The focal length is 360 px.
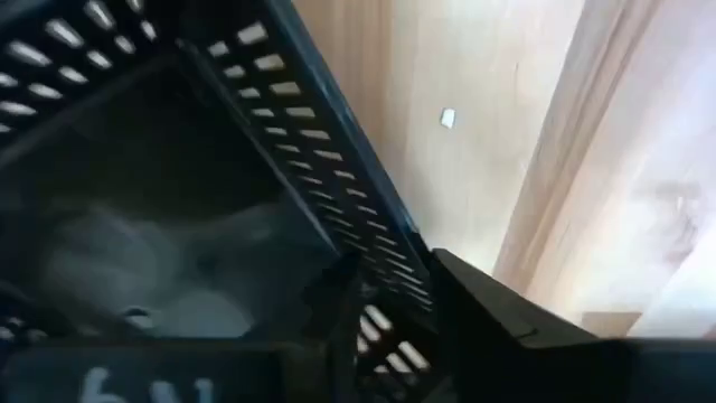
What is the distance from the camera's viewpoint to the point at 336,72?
0.117 meters

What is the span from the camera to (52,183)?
121 millimetres

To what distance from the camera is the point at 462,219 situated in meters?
0.158

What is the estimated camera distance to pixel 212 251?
0.475 ft

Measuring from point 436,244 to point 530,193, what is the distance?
0.046 metres

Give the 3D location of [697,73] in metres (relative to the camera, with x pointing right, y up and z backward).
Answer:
(0.110, 0.042, -0.117)

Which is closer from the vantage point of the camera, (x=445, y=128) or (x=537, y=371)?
(x=537, y=371)

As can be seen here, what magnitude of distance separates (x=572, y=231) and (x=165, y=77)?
0.172 meters

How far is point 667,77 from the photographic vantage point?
0.118 meters

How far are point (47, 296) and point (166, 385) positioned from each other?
5.93 inches

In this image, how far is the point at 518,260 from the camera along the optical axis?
0.173 meters

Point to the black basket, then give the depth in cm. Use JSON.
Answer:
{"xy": [168, 191], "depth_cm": 13.0}

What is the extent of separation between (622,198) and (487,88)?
8.1cm

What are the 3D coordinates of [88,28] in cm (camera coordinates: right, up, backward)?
(-7.2, 4.6, -9.5)

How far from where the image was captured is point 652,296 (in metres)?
0.190

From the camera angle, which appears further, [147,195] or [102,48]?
[147,195]

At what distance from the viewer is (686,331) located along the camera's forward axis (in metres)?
0.211

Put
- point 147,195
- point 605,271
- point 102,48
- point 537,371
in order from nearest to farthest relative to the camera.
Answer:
point 537,371, point 102,48, point 147,195, point 605,271
